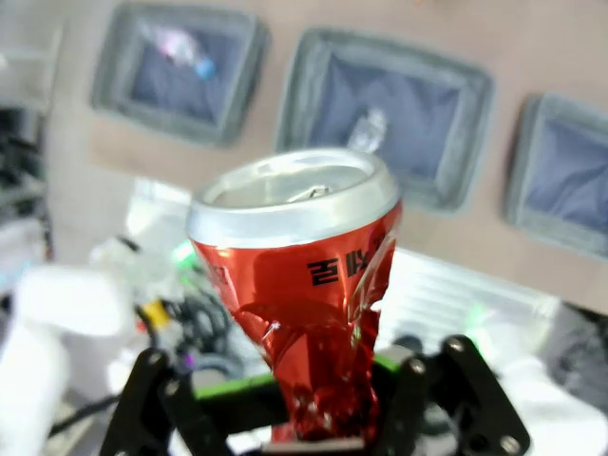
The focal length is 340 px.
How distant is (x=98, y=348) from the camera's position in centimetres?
210.3

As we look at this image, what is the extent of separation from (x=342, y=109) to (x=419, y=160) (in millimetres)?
142

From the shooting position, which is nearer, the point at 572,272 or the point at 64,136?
the point at 572,272

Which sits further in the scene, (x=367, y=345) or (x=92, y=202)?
(x=92, y=202)

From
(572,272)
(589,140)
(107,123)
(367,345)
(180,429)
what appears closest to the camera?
(180,429)

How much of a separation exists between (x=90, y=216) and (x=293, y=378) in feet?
6.851

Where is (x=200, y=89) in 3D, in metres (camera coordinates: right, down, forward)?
(-0.173, -0.253, 0.545)

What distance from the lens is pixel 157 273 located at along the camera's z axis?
2.225ft

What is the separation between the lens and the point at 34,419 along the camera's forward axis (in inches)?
13.36

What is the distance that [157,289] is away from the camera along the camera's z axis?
0.748 meters

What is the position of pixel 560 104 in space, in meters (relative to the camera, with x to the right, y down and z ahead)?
(0.383, -0.196, 0.386)

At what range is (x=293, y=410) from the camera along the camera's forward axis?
10.0cm

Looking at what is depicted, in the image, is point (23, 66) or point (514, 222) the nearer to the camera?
point (514, 222)

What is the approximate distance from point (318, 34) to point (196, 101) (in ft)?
0.793

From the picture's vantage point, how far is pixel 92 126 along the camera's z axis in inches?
24.16

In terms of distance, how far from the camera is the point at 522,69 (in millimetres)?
432

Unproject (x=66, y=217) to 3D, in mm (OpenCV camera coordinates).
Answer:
(-1468, -124, 1831)

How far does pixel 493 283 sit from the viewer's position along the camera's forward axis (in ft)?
2.223

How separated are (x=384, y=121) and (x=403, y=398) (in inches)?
18.77

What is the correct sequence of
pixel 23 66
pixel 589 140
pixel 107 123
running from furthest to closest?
pixel 23 66
pixel 107 123
pixel 589 140

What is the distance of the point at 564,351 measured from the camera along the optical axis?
1.418 meters

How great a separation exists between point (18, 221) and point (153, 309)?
1744mm

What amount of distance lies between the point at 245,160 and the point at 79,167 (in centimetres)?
166.3
